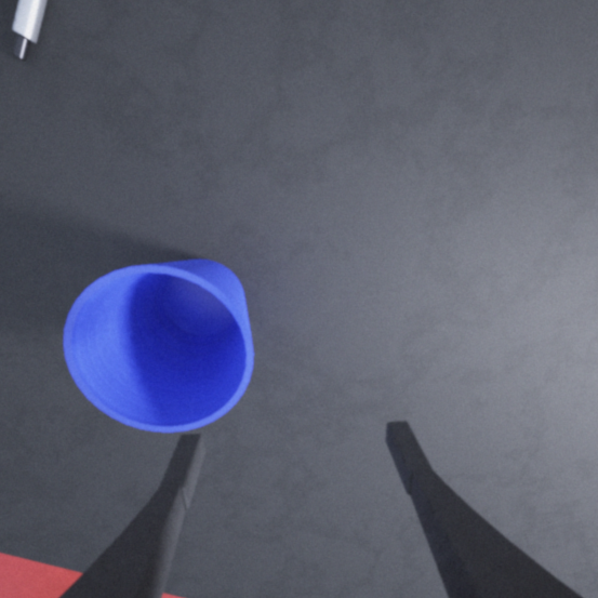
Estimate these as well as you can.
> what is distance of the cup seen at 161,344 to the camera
0.193 m
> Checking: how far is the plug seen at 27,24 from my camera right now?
0.160 m
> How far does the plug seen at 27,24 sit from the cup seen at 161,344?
0.176 m
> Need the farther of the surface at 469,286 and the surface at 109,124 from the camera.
the surface at 469,286
